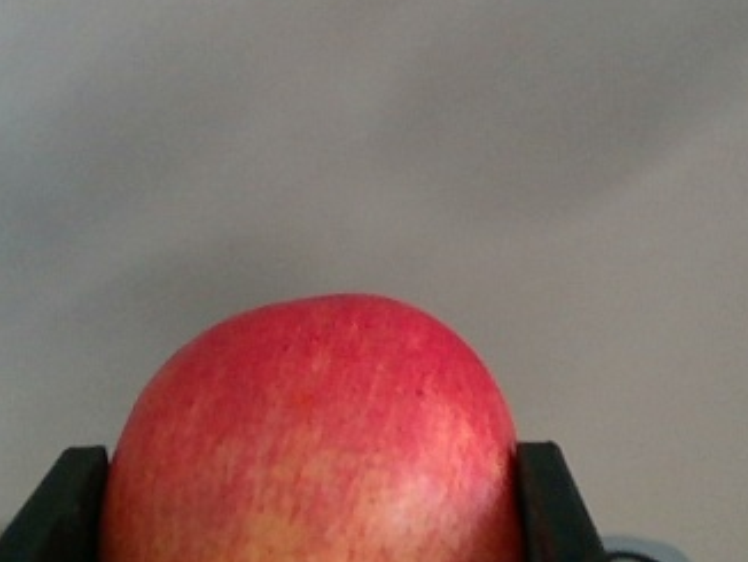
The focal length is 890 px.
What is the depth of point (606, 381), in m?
0.311
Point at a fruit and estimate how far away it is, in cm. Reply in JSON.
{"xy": [310, 535], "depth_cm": 12.1}
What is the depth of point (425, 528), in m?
0.125
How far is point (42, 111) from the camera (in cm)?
25.7
